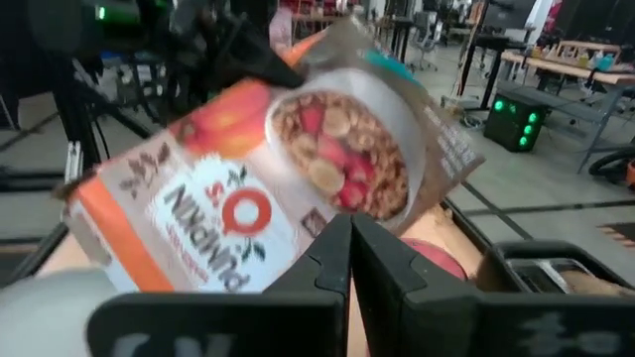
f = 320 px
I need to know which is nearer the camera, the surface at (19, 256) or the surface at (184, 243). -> surface at (184, 243)
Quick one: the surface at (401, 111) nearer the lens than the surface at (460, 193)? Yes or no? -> Yes
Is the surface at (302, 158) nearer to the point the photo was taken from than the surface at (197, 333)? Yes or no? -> No
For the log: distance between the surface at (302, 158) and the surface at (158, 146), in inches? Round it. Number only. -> 5
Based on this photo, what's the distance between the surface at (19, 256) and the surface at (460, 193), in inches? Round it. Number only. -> 98
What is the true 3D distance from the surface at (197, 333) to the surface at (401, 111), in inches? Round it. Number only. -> 11
